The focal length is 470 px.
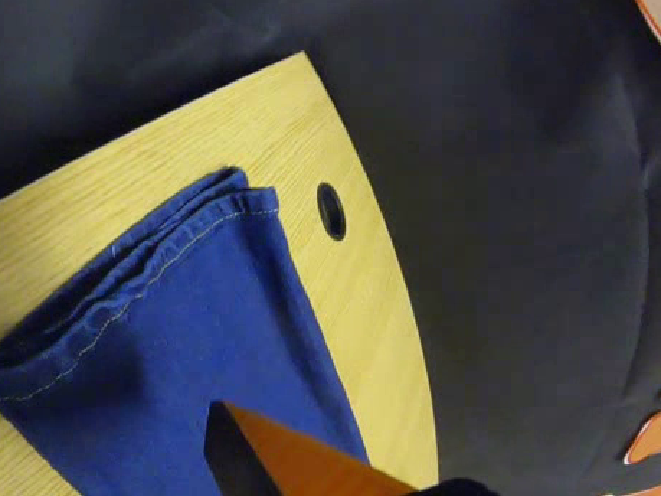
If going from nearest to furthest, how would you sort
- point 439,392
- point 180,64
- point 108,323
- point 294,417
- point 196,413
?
1. point 108,323
2. point 196,413
3. point 294,417
4. point 180,64
5. point 439,392

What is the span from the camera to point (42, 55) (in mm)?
438

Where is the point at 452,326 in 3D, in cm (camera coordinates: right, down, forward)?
(18.7, 12.2, 65.0)

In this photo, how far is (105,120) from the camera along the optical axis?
53.8cm

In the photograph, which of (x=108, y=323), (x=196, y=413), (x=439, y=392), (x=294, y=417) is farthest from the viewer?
(x=439, y=392)

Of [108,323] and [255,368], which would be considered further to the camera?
[255,368]

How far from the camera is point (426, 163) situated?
0.537 m

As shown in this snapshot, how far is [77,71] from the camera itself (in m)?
0.470

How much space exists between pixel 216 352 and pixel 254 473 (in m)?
0.119

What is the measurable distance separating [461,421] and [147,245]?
2.396ft

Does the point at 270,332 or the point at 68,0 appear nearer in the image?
the point at 270,332

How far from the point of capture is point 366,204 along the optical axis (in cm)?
53.7

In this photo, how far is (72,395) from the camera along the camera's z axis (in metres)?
0.138

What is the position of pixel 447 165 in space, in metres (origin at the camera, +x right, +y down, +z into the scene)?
(0.144, -0.101, 0.529)

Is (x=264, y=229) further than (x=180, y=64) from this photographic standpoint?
No

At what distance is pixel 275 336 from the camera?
27.9 centimetres

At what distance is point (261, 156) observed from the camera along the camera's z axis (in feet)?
1.057

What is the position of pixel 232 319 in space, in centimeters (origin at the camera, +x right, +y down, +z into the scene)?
(-5.0, 4.2, 23.8)

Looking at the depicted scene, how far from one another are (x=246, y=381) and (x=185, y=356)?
0.056m

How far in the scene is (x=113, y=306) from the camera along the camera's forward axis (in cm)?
16.1

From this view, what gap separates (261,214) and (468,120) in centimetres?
32.3

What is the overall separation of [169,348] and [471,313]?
517mm

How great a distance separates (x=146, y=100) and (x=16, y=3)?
0.219 metres
